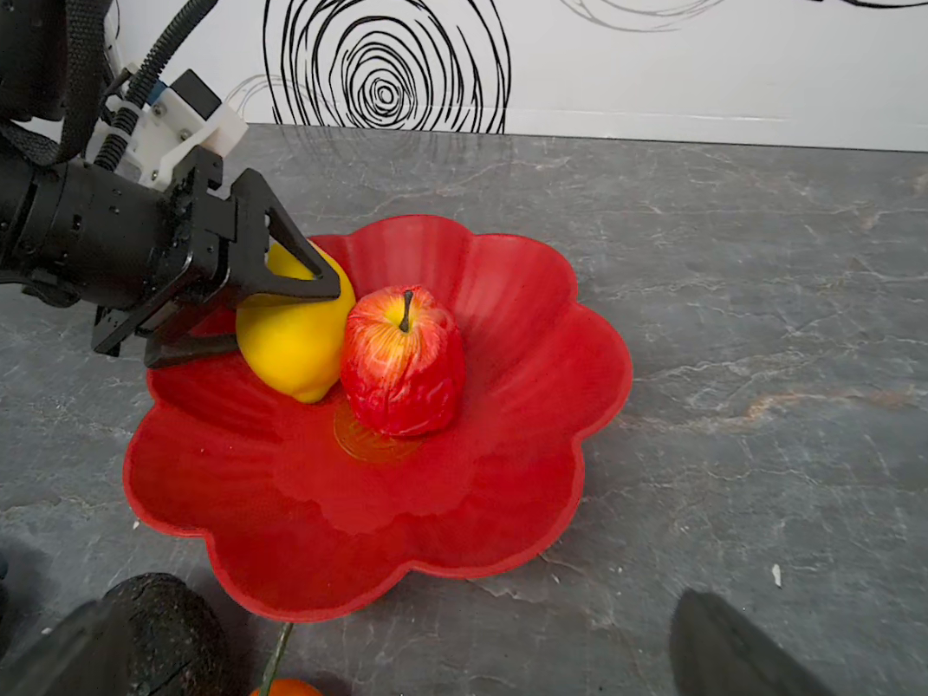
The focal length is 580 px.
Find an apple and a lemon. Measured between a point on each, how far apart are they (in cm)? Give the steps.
Apple: at (402, 351), depth ≈ 28.0 cm
Lemon: at (292, 333), depth ≈ 31.4 cm
Difference in the image plane ≈ 5.9 cm
Depth difference = 31.4 - 28.0 = 3.4 cm
Distance = √(difference in the image plane² + depth difference²) = √(5.9² + 3.4²) = 6.8 cm
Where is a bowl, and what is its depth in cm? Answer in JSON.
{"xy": [321, 506], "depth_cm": 29.8}
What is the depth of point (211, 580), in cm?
28.0
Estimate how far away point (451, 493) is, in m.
0.29
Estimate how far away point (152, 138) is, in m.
0.32
